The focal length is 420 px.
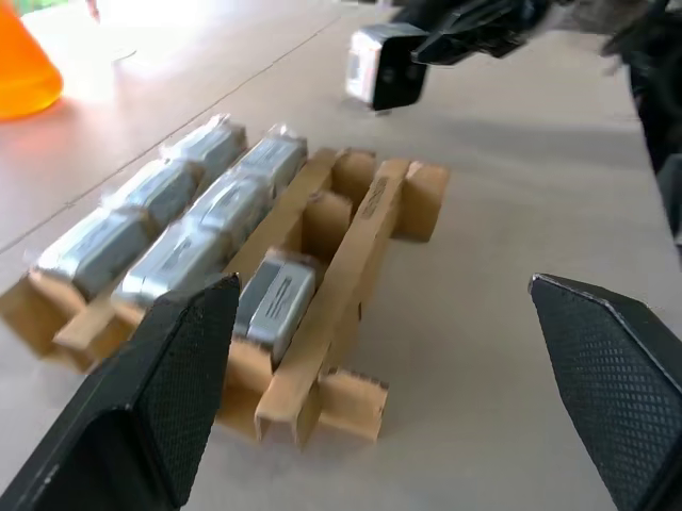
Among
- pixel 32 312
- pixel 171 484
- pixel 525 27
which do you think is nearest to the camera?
pixel 171 484

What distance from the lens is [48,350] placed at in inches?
7.70

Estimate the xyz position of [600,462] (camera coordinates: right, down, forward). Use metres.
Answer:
(0.045, 0.036, 0.073)

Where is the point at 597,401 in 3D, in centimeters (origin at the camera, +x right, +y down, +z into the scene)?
(4.5, 2.5, 7.3)

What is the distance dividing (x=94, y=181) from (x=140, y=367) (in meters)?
0.293

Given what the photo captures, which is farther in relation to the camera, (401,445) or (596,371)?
(401,445)

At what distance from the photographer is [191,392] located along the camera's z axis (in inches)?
2.87

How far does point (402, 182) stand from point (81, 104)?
330 mm

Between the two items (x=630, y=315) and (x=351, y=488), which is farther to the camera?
(x=351, y=488)

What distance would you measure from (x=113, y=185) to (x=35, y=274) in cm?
14.1

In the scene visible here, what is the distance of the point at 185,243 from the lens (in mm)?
186

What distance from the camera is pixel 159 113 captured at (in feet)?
1.249

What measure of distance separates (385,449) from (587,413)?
10.9cm

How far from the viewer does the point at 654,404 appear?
0.061 m

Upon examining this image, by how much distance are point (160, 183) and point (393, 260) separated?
0.136 meters

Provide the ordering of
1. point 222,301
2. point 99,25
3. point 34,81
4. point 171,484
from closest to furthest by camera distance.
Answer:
point 171,484
point 222,301
point 34,81
point 99,25

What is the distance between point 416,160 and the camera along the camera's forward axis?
12.85 inches

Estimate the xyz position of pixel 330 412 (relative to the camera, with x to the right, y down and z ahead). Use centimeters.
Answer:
(-0.5, 6.2, 16.8)

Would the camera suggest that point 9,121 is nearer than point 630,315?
No

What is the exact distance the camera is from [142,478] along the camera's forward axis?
0.062 meters

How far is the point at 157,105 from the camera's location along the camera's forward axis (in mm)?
391

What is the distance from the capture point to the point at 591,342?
7.5 cm

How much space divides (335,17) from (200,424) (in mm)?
664
